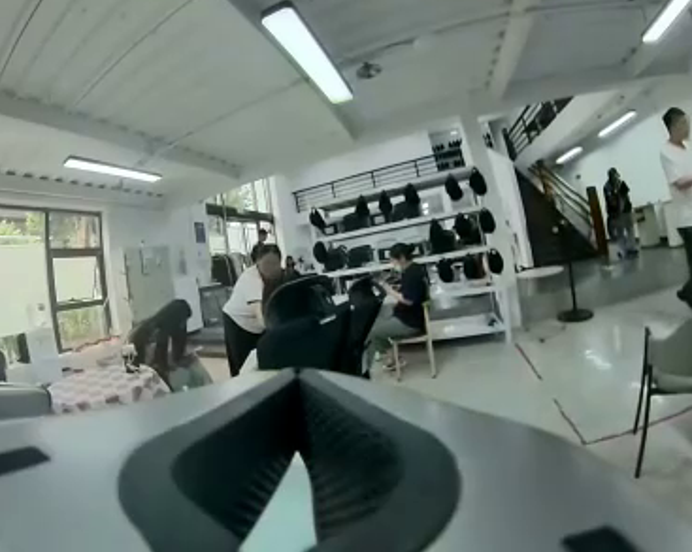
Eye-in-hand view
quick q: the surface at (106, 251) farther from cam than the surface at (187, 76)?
yes

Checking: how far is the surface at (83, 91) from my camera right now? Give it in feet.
The photo places the surface at (83, 91) at a depth of 4.5 feet.

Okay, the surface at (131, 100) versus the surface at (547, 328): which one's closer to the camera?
Between the surface at (131, 100) and the surface at (547, 328), the one that comes first in depth is the surface at (131, 100).

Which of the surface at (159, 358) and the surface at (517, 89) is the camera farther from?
Ranking the surface at (159, 358) and the surface at (517, 89) by depth, the farther comes out as the surface at (517, 89).

